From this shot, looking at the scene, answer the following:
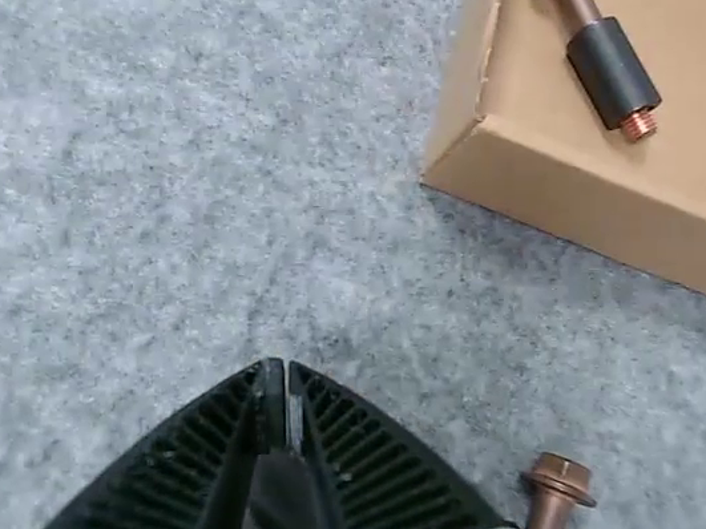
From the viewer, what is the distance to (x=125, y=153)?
0.563 feet

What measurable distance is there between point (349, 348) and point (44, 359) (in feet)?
0.268

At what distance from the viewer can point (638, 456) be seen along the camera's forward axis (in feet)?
0.616

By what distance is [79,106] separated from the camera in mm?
172

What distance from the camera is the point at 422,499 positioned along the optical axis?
3.61 inches

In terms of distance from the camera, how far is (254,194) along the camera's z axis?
179 millimetres

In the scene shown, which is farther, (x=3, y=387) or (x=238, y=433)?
(x=3, y=387)

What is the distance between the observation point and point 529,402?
0.184 m

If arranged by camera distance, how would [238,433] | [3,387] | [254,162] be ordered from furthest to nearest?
[254,162], [3,387], [238,433]

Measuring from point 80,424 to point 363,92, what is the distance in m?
0.131

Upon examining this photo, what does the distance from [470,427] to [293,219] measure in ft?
0.261

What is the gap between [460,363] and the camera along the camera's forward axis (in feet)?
0.596

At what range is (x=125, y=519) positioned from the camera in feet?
0.273

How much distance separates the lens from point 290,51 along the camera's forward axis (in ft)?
0.644

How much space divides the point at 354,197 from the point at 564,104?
81mm

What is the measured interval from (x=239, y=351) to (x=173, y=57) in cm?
9.3

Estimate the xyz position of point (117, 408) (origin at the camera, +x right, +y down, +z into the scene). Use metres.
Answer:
(-0.061, 0.037, 0.152)

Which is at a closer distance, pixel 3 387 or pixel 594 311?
pixel 3 387

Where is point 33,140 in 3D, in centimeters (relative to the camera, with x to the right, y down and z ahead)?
(-9.0, -3.5, 16.6)

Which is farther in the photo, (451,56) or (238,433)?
(451,56)

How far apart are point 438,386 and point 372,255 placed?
0.043 m

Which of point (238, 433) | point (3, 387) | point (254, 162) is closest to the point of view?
point (238, 433)

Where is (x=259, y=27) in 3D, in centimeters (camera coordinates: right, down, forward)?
(-3.0, -7.7, 19.6)
